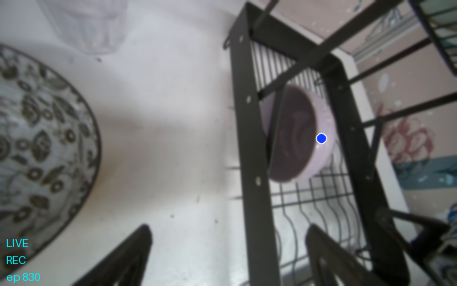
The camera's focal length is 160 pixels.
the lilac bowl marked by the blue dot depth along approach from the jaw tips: 7.4 centimetres.
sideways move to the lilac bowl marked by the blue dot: 9.1 centimetres right.
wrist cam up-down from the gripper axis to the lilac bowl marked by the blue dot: 2.0 centimetres up.
